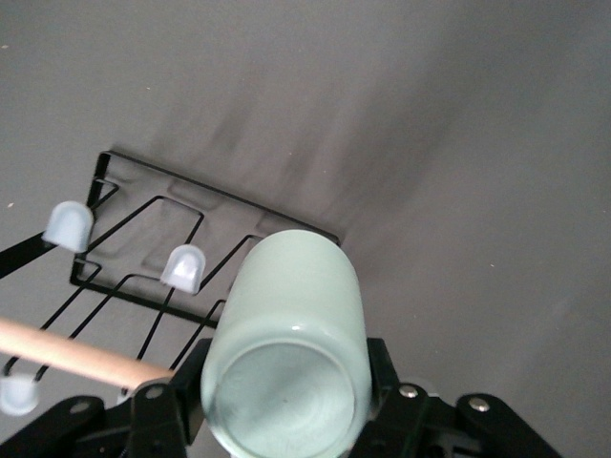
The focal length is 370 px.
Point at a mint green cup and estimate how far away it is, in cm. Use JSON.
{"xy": [287, 376], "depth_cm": 12.1}
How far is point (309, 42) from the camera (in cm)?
31.1
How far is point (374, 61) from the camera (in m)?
0.320
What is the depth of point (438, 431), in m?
0.101
